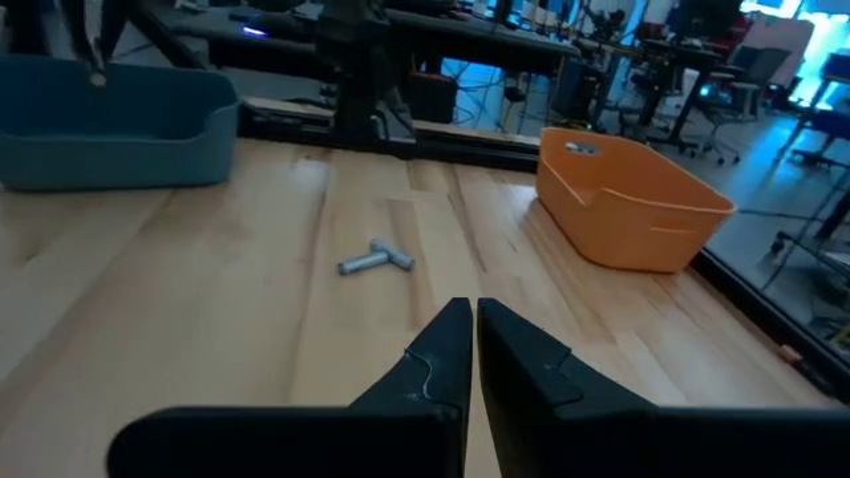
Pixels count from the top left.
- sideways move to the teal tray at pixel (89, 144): 11 in left
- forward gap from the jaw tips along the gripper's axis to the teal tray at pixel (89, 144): 10 in
